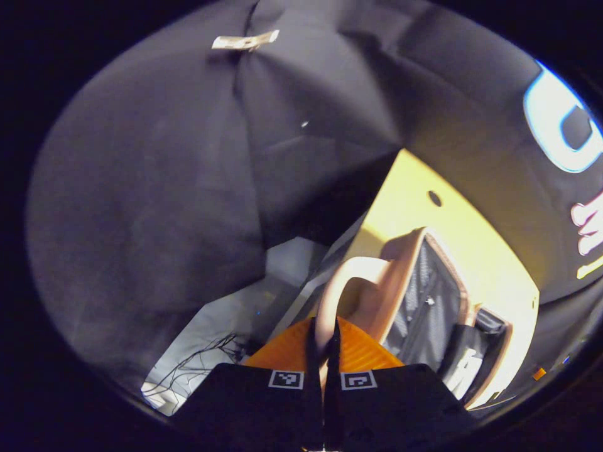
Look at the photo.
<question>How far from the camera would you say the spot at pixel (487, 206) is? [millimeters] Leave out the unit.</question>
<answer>413</answer>
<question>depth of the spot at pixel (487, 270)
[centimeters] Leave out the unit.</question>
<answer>36.7</answer>
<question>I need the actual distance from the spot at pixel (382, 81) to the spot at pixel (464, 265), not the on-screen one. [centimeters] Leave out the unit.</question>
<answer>53.2</answer>
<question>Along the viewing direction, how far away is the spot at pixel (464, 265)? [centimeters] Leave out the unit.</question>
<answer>35.8</answer>
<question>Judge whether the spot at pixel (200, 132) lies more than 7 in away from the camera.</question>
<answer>Yes</answer>
